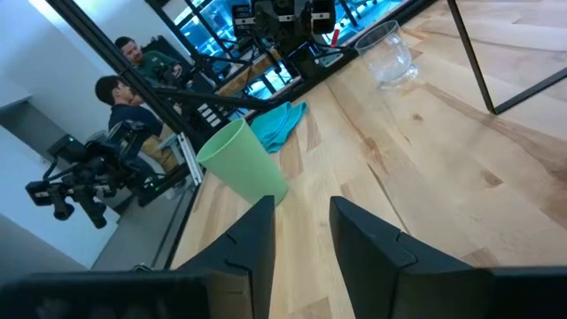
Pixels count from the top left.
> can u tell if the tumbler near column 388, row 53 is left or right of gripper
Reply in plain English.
The side of the gripper that the tumbler near column 388, row 53 is on is the right.
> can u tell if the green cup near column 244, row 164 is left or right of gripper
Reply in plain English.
The side of the gripper that the green cup near column 244, row 164 is on is the left.
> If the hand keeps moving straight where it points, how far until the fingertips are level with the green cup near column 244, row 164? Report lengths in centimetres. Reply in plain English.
Ignoring sideways offset, the green cup near column 244, row 164 is ahead of the fingertips along the gripper's axis by 26cm.
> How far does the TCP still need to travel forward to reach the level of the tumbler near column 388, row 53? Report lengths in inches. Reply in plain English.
In the gripper's forward direction, the gap from the tips to the tumbler near column 388, row 53 measures 15in.
